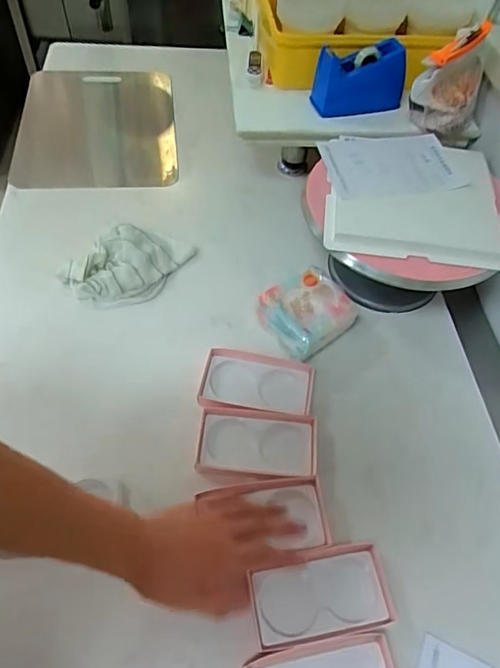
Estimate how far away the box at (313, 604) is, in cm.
52.2
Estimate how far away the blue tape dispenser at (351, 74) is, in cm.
77.4
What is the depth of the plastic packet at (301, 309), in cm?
70.9
